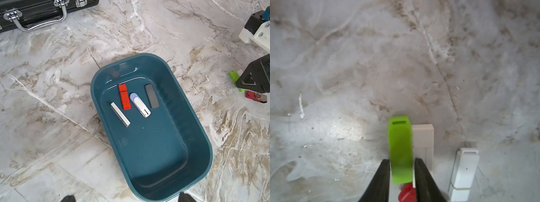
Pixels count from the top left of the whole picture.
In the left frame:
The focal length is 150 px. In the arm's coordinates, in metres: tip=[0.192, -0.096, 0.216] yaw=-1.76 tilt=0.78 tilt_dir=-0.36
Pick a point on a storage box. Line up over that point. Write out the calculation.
Storage box: pixel (150, 154)
Going straight down, the gripper lands at: (111, 176)
Offset right in the picture ≈ 0.079 m
Offset up in the picture ≈ 0.038 m
Picture right, in the arm's axes = (cos(yaw), sin(yaw)) = (cos(-1.76), sin(-1.76)) = (-0.188, -0.982)
Picture up, in the arm's axes = (-sin(yaw), cos(yaw)) = (0.982, -0.188)
Move = offset right × picture right + offset up × picture up = 0.079 × (-0.188, -0.982) + 0.038 × (0.982, -0.188) = (0.022, -0.085) m
Goal = tip + move = (0.192, -0.096) + (0.022, -0.085) = (0.214, -0.181) m
Distance to move = √(0.022² + (-0.085)²) = 0.088 m
Lined up to begin with (within 0.02 m)? 0.088 ≥ 0.02, so no
